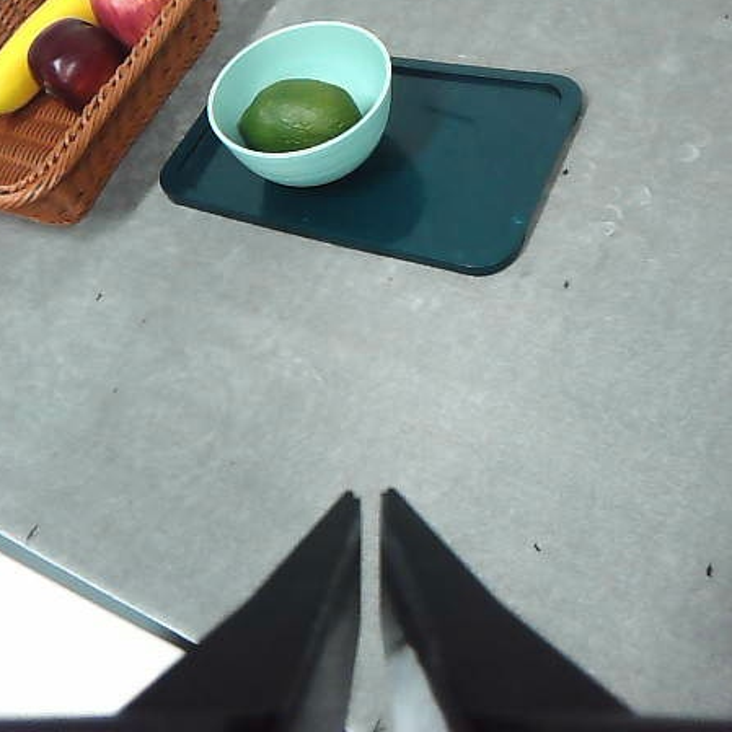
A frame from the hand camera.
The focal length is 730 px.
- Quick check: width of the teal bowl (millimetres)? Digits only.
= 123
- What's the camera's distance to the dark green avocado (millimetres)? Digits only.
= 464
